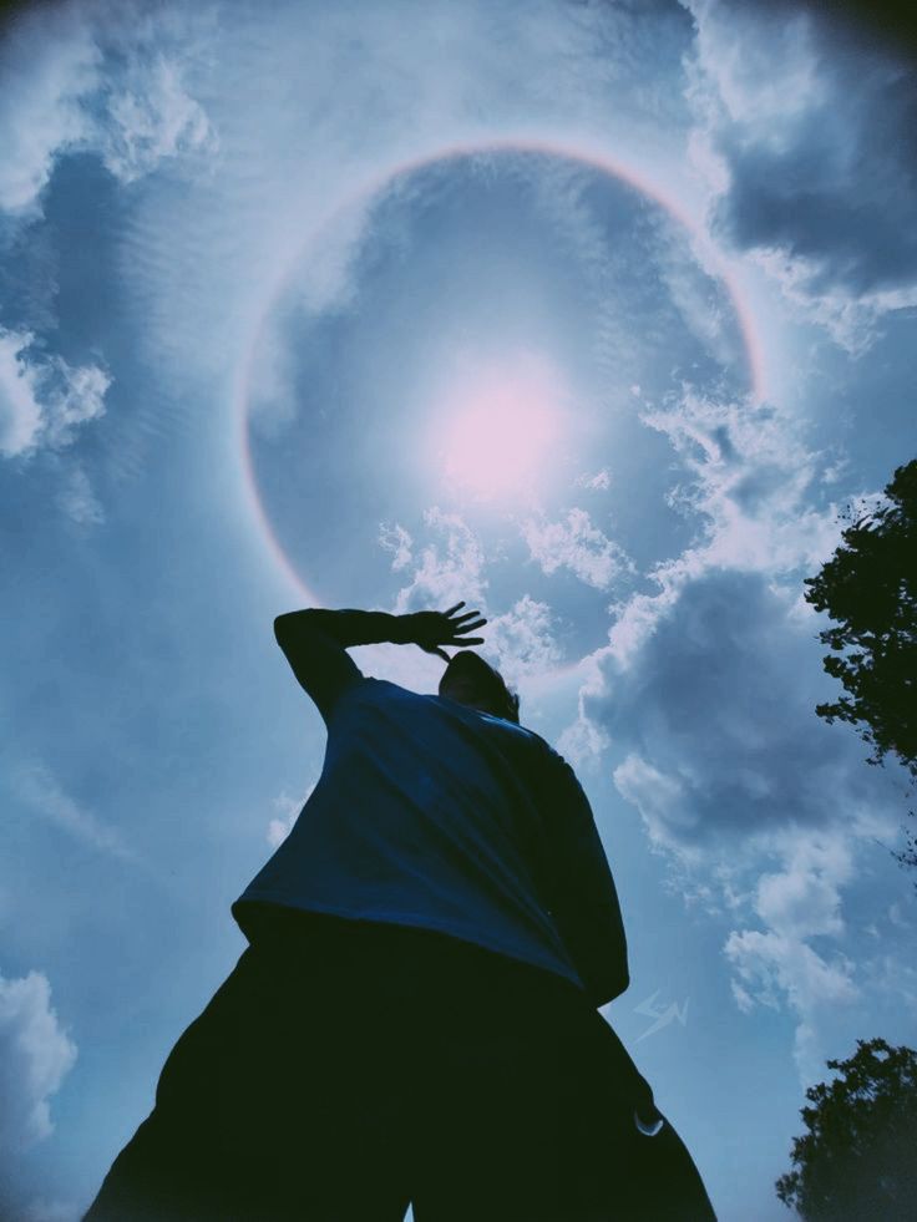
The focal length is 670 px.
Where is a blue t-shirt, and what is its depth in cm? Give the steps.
Location: (449, 835)
Endpoints: (322, 771), (621, 921)
Size in pixels = sqrt((621 - 322)^2 + (921 - 771)^2) = 335 px
Actual size ≈ 52.0 cm
Distance from the camera = focal length * actual size / size in pixels = 670 * 52.0 / 335 = 104.0 cm
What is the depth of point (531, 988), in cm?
82.9
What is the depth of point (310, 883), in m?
0.91
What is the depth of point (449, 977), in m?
0.81
